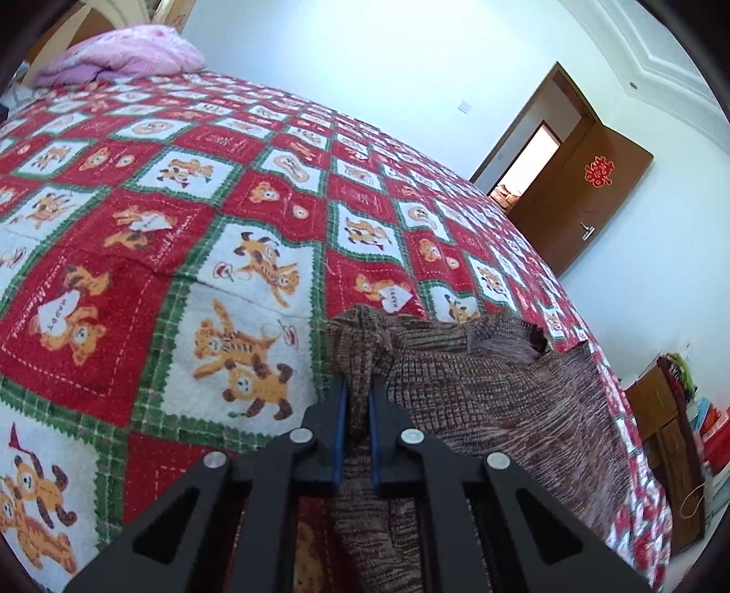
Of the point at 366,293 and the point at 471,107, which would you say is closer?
the point at 366,293

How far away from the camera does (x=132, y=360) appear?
86mm

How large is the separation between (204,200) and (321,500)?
208mm

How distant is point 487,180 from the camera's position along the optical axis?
11.826 feet

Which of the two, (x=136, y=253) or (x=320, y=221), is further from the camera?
(x=320, y=221)

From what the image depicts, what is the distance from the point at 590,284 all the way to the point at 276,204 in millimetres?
2449

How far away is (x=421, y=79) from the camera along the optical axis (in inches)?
55.90

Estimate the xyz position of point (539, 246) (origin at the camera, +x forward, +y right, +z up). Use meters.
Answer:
(2.142, 1.680, 0.603)

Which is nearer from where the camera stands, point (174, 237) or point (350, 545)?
point (350, 545)

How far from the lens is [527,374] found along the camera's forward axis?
20.2cm

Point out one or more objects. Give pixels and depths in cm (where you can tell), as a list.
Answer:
- open brown door (580, 195): 172.8 cm
- brown knit garment (479, 402): 15.2 cm
- pink pillow (119, 59)
- wooden cabinet (661, 410)

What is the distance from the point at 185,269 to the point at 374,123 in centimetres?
202.7

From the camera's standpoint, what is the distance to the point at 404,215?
35.2 cm

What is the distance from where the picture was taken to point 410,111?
160.8 cm

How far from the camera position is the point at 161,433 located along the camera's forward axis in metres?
0.077

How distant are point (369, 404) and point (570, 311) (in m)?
0.712

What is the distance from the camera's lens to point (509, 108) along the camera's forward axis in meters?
1.551

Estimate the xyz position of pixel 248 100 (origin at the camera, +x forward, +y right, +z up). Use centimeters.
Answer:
(47.4, -25.2, 48.9)
